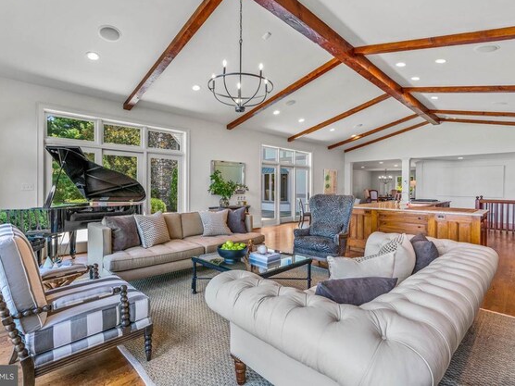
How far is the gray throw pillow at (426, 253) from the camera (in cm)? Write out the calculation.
Opposite edges: (419, 233), (419, 270)
Actual size ≈ 28.4 cm
Size in pixels = 270 - 233 = 37 px
Focal length ≈ 290 px
Depth = focal length × actual size / size in pixels = 290 × 28.4 / 37 = 222.6 cm
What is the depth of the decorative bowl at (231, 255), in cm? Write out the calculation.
Opposite edges: (216, 251), (246, 252)
Actual size ≈ 33.9 cm
Size in pixels = √((246 - 216)² + (252 - 251)²) = 30 px
Depth = focal length × actual size / size in pixels = 290 × 33.9 / 30 = 327.7 cm
